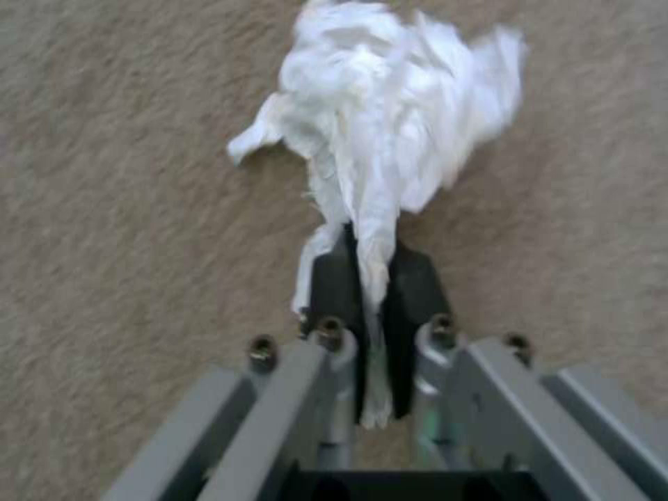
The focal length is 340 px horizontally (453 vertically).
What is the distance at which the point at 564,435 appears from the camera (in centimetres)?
5.9

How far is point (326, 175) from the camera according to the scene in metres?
0.14

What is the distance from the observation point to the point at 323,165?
0.14m
